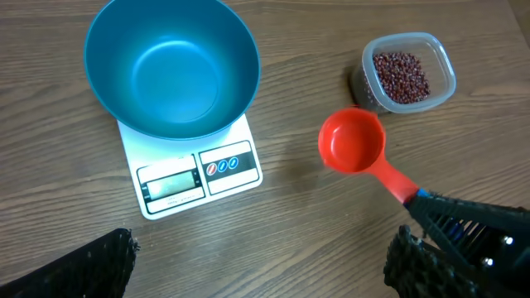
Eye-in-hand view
### Suppose the red scoop @ column 352, row 137 gets nudged to the right in the picture; would it end up more centred?
no

### Which word, left or right, makes 'the red scoop @ column 352, row 137 is not to the ___ of the gripper' false from the camera's view?
right

